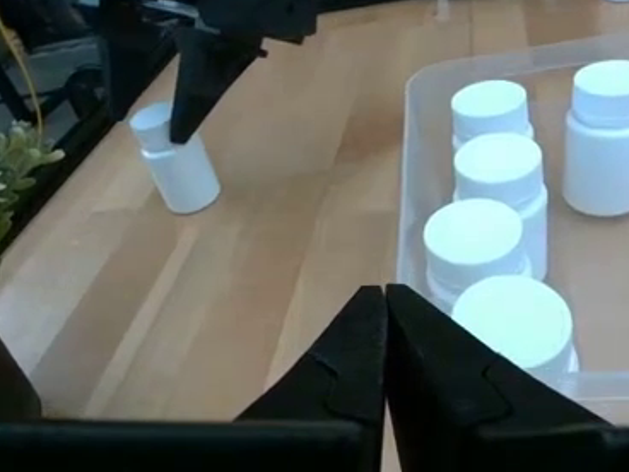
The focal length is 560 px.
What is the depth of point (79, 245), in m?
0.394
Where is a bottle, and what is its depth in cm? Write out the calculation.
Pixel: (612, 113)
Edges: (605, 216), (614, 61)
Size in the image = √((614 - 605)² + (216 - 61)²) = 155 px
Real size ≈ 7.9 cm
Depth = focal length × real size / size in the image = 560 × 7.9 / 155 = 28.5 cm
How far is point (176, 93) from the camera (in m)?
0.337
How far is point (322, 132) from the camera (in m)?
0.434
